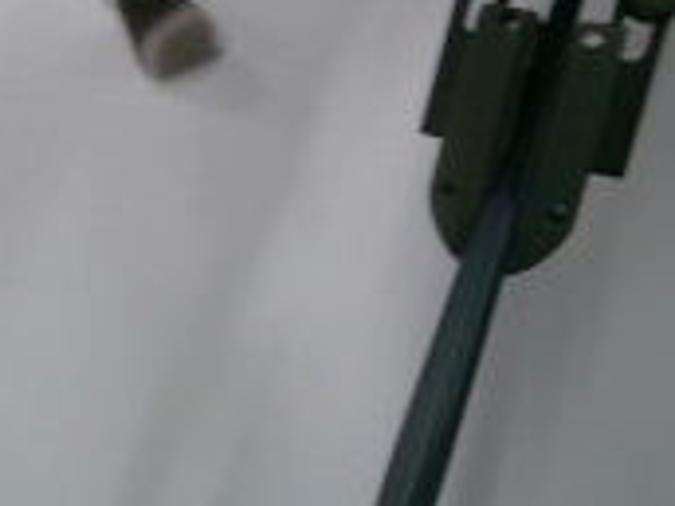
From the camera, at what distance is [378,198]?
0.25 metres

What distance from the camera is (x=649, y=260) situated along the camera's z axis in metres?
0.25

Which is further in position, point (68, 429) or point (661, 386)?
point (661, 386)

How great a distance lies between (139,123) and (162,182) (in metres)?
0.02

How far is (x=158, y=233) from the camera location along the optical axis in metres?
0.23

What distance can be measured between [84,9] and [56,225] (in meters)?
0.09

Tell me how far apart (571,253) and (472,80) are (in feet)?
0.40

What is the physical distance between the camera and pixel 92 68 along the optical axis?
26.1 centimetres

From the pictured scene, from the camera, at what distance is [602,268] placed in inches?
9.62

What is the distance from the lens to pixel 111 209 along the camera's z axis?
232 millimetres

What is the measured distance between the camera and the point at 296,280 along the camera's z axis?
22.8cm

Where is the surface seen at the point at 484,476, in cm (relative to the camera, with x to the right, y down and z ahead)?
(3.4, 5.3, 20.5)

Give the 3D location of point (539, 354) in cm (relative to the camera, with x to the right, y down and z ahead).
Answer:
(5.1, 2.7, 22.6)

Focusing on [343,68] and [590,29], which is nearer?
[590,29]

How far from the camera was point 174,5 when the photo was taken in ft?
0.84

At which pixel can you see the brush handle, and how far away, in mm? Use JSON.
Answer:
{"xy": [429, 429], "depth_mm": 121}

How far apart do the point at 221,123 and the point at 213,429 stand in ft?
0.32

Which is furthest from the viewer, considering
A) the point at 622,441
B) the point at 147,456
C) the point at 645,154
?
the point at 645,154
